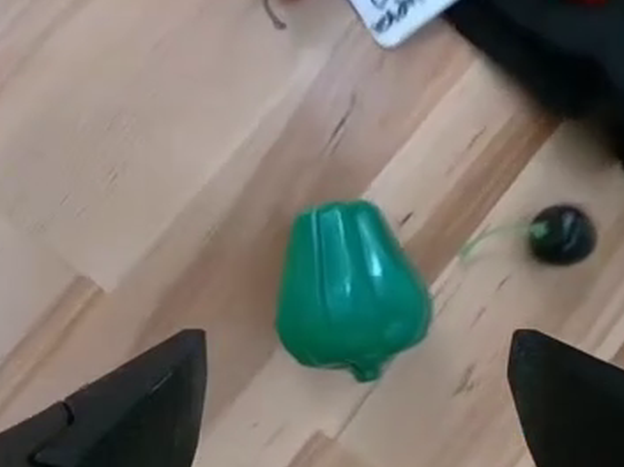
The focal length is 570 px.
how far to the black cloth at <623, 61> from gripper tips in each direction
1) 10 cm right / 5 cm up / 13 cm forward 2) 10 cm right / 5 cm down / 13 cm forward 3) 10 cm left / 5 cm down / 13 cm forward 4) 10 cm left / 5 cm up / 13 cm forward
1)
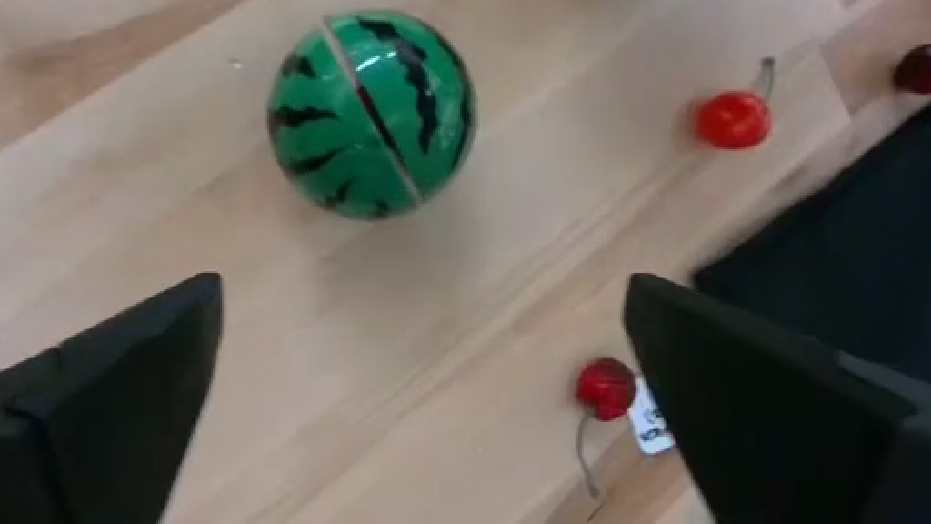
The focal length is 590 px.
how far to the watermelon ball at <373, 99> from gripper tips in each direction
1) 1 cm left / 3 cm up / 6 cm forward 2) 1 cm left / 3 cm down / 6 cm forward
1)
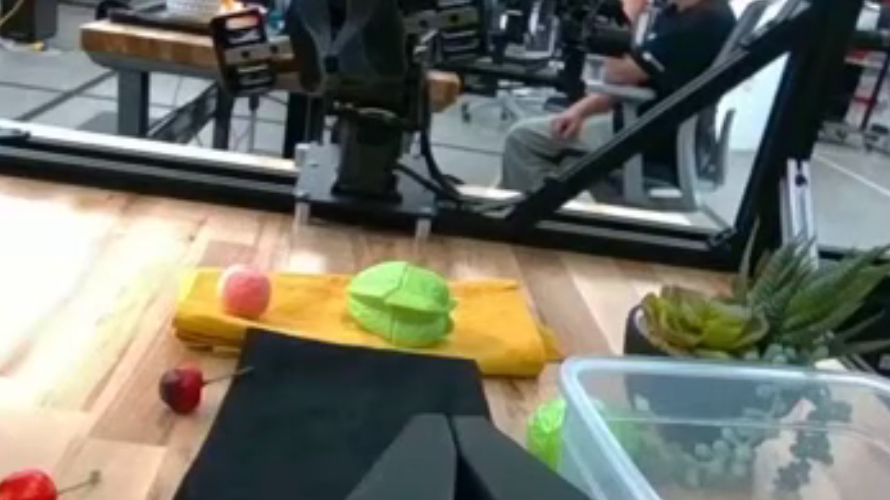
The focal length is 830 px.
how far to the red berry at <26, 491> from gripper tips in each direction
1) 15 cm right / 12 cm down / 18 cm forward 2) 15 cm right / 12 cm up / 18 cm forward 3) 15 cm left / 12 cm up / 18 cm forward 4) 15 cm left / 12 cm down / 18 cm forward
4)
